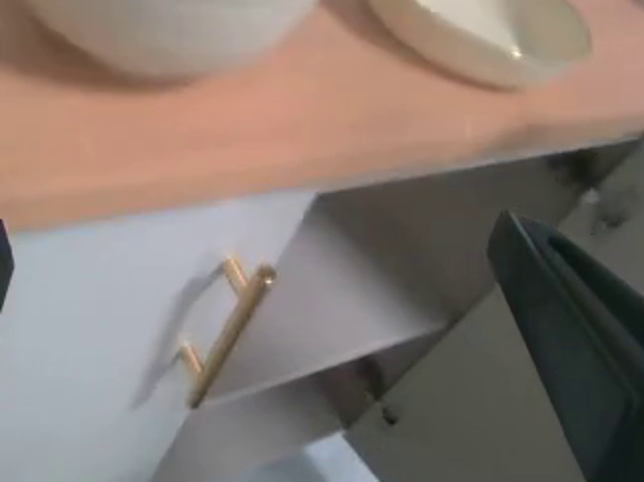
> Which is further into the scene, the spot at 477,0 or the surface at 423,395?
the surface at 423,395
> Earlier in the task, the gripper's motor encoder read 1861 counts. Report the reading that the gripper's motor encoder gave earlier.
The gripper's motor encoder read 1861 counts.
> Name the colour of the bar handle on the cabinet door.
Gold
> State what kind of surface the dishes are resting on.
They are resting on a smooth, light orange-brown countertop above a cabinet.
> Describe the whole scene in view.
A tilted, slightly blurry view shows a cabinet with a pale door, a bar handle and an open section with a shelf inside. Two pale dishes sit on the countertop above it, partly cut off by the top of the photo. Dark gripper fingers show at the left and right edges.
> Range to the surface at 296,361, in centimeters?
67.3 cm
